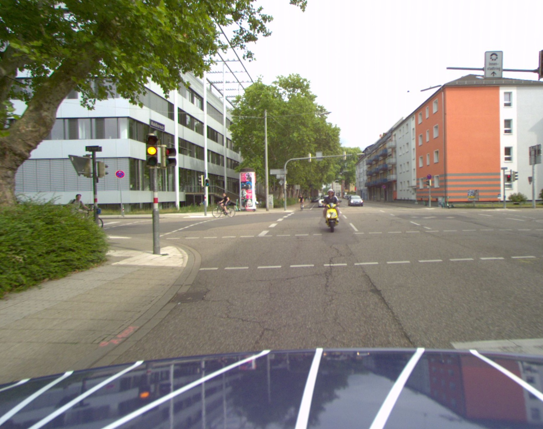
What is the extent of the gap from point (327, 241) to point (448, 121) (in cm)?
2527

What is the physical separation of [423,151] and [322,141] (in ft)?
41.6

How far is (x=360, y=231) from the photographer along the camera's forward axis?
1208 centimetres

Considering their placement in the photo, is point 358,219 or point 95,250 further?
point 358,219

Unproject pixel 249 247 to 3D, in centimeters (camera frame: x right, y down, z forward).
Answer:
(-60, 105, 1006)

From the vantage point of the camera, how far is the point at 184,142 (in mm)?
40906

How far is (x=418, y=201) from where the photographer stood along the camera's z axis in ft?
124

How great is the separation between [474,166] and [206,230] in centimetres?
2660

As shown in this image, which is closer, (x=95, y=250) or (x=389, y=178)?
(x=95, y=250)

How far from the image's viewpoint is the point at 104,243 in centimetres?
729

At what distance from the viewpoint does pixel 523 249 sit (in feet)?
22.6

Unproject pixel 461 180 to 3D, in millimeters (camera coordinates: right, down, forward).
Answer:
(19113, -3394, 27100)

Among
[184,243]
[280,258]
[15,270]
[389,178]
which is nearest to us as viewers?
[15,270]

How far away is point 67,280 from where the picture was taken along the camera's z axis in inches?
259

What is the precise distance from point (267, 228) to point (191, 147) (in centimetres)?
3149

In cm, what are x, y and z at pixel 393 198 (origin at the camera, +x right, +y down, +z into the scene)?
(2160, -269, 4948)

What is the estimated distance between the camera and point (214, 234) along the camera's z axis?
13.7 m

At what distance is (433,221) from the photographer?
14.2 metres

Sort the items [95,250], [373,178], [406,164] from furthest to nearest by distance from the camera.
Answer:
1. [373,178]
2. [406,164]
3. [95,250]

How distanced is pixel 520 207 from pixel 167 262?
27892 millimetres

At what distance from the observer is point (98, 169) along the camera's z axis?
41.2ft

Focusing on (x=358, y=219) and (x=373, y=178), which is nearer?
(x=358, y=219)

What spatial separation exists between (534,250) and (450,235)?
123 inches
